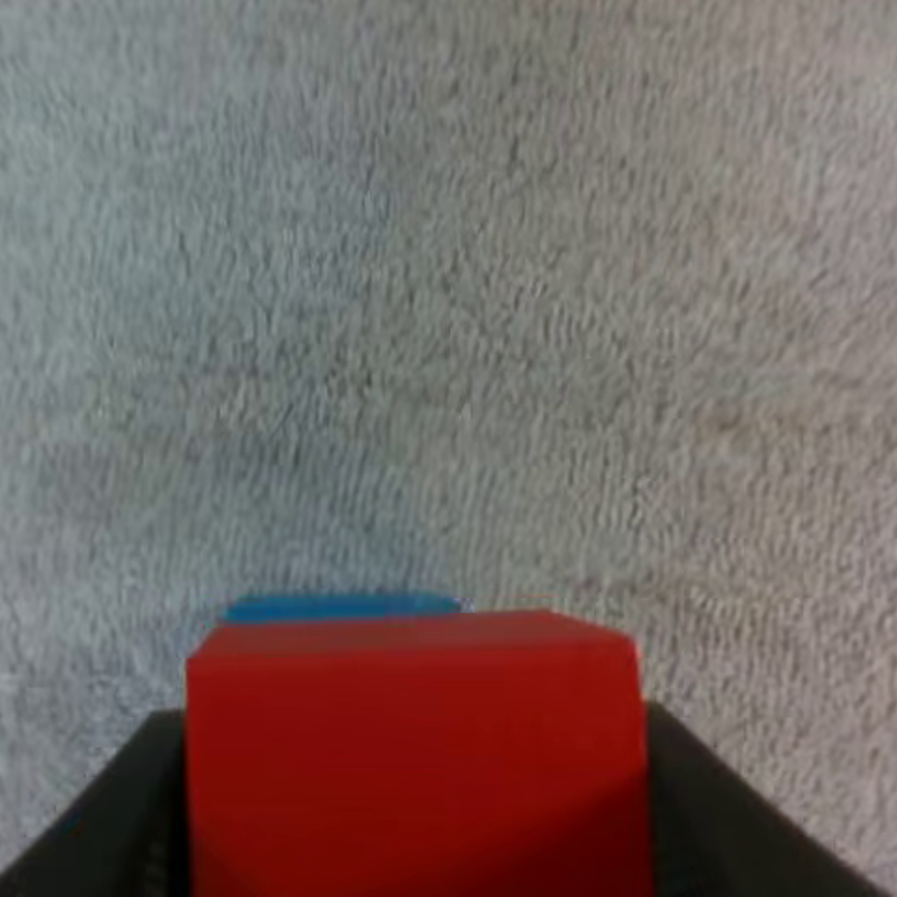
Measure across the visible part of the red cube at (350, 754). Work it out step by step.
Real size ~ 4.0 cm
Edge pixels: (187, 754), (645, 754)
Size in pixels = 645 - 187 = 458 px
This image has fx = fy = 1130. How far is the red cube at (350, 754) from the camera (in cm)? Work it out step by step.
Distance = focal length * real size / size in pixels = 1130 * 4.0 / 458 = 9.9 cm
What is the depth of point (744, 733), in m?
0.23
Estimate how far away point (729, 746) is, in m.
0.23
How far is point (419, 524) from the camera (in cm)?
23.2
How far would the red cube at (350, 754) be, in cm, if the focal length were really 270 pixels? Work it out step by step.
Distance = focal length * real size / size in pixels = 270 * 4.0 / 458 = 2.4 cm
